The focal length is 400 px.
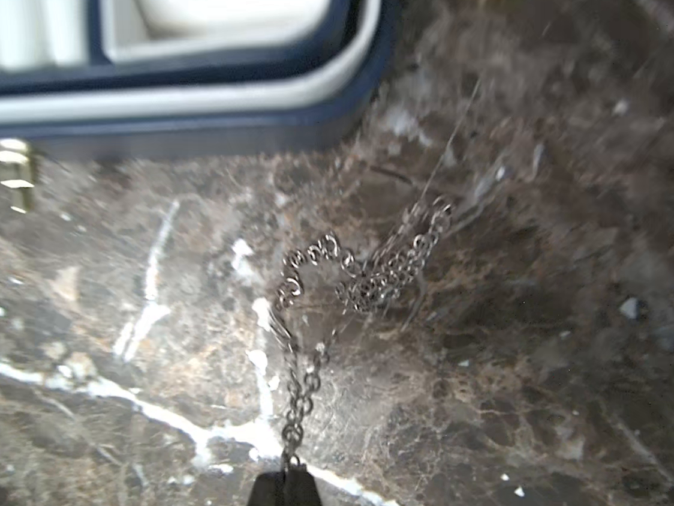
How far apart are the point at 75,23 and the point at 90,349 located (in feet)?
0.420

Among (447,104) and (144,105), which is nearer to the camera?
(144,105)

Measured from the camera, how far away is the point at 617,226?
16.4 centimetres

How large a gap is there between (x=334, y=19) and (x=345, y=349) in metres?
0.115

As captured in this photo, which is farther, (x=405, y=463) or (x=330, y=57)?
(x=405, y=463)

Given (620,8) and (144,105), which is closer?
(144,105)

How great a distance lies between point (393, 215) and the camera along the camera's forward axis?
16.1 cm

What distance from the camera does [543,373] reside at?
0.169 meters

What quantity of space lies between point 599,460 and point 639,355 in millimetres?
41

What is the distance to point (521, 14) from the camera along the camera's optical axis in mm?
156

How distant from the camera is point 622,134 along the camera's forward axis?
0.529 ft

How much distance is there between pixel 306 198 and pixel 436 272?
5.7cm

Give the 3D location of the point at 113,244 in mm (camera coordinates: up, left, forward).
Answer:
(3, 95, 158)

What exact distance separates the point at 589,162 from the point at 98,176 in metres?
0.190

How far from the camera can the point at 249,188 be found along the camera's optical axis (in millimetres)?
158

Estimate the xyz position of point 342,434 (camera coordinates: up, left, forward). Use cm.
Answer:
(-7.0, -0.1, 16.9)

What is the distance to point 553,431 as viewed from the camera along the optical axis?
6.75 inches

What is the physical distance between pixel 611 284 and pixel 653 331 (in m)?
0.022

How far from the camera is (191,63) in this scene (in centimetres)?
8.3

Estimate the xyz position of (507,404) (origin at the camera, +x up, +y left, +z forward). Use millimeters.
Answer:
(-56, -65, 170)

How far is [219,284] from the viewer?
0.161m
